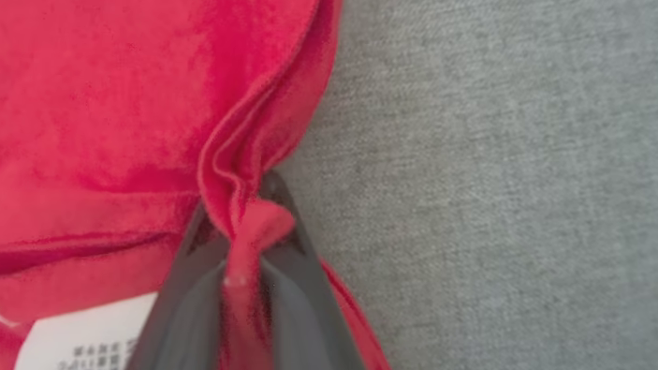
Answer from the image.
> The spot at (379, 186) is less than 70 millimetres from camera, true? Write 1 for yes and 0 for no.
0
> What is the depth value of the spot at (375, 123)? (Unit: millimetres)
103 millimetres
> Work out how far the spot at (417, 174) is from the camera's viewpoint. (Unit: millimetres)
103 millimetres
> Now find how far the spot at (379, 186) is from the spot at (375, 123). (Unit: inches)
0.6 inches
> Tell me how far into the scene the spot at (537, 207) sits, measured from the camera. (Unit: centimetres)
10.3 centimetres
